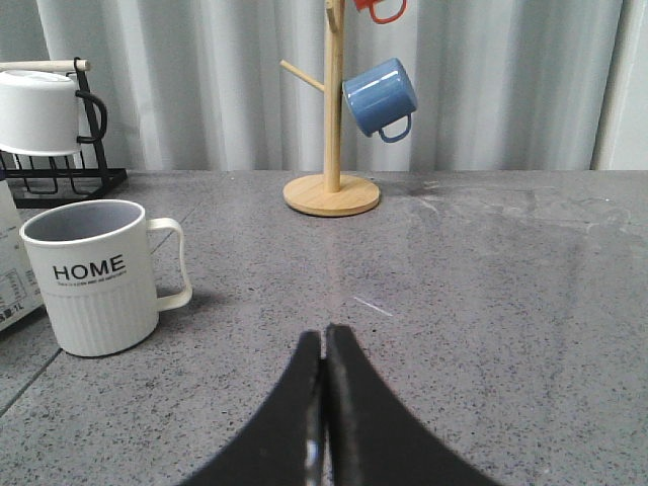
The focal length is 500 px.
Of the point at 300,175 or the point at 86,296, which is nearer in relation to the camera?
the point at 86,296

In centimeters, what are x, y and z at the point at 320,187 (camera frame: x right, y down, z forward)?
(0.0, -5.8, 65.9)

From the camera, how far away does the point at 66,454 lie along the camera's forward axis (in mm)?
290

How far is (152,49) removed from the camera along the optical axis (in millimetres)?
736

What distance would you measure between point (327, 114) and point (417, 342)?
0.324 meters

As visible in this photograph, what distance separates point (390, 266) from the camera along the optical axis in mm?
484

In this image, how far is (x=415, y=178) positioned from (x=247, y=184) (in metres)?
0.243

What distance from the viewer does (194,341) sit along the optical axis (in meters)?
0.382

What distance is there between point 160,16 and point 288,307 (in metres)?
0.522

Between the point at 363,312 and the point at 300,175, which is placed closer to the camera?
the point at 363,312

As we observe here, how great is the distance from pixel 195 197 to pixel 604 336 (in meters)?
0.497

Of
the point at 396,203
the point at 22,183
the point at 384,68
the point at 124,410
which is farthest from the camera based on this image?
the point at 22,183

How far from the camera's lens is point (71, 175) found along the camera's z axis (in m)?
0.728

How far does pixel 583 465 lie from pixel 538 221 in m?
0.346

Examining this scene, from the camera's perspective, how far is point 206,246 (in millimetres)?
535

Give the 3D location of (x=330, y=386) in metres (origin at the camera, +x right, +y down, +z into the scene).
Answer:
(0.002, 0.028, 0.090)

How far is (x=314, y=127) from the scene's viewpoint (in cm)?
76.7

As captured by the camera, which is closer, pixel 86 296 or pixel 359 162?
pixel 86 296

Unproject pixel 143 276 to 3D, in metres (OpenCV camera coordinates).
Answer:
(-0.131, 0.034, 0.370)

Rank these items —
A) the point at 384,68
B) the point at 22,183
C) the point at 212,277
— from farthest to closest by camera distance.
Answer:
the point at 22,183, the point at 384,68, the point at 212,277

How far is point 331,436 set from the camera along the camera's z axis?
0.095 metres

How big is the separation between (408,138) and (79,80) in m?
0.460

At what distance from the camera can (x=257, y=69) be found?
753 millimetres
